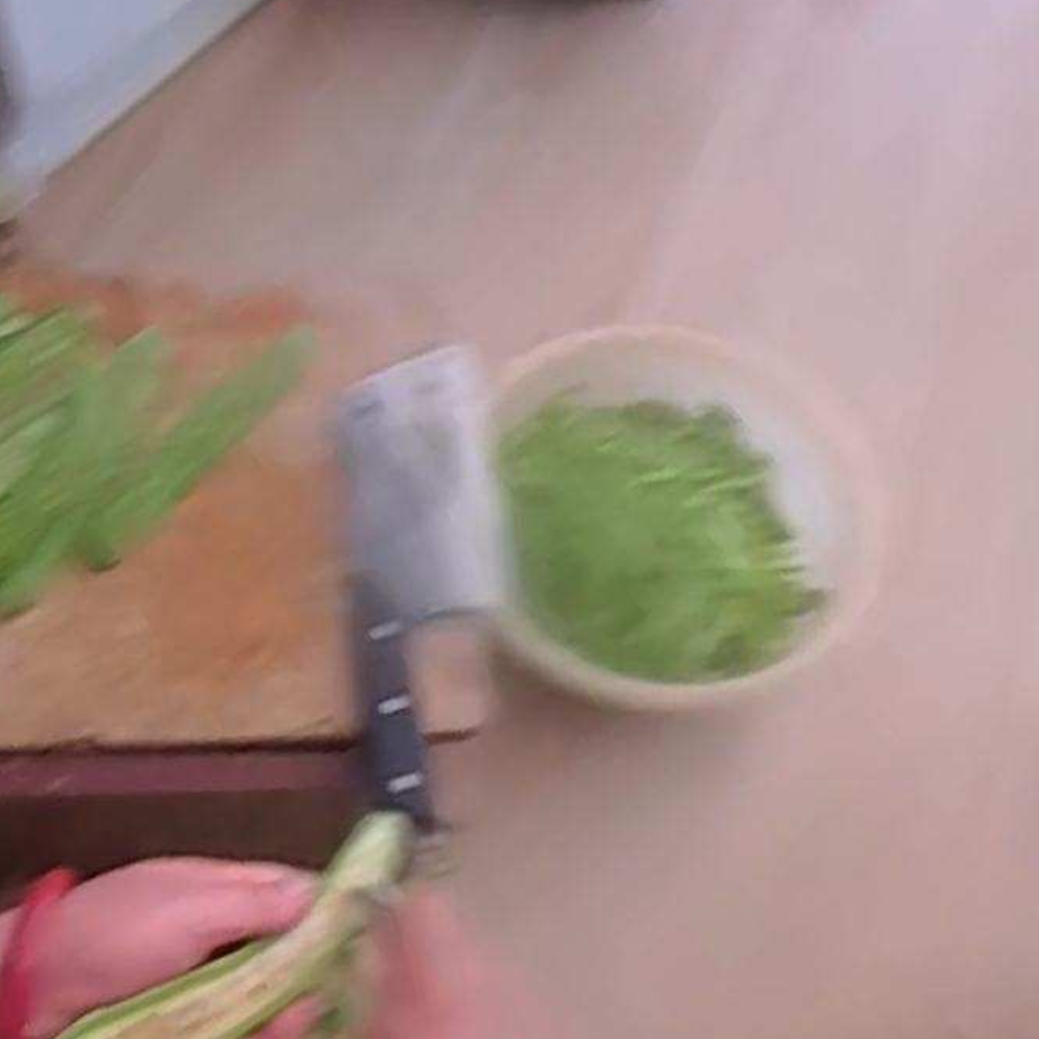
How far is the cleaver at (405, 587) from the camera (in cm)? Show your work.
Endpoints: (405, 359), (439, 827)
Real span ≈ 25.0 cm
Span in the image = √((439 − 405)² + (827 − 359)²) = 469 px
Focal length ≈ 1200 px
Depth = focal length × real span / span in the image = 1200 × 25.0 / 469 = 64.0 cm
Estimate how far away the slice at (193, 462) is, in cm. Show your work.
Endpoints: (309, 330), (81, 561)
Real span ≈ 18.2 cm
Span in the image = √((309 − 81)² + (561 − 330)²) = 325 px
Depth = focal length × real span / span in the image = 1200 × 18.2 / 325 = 67.2 cm
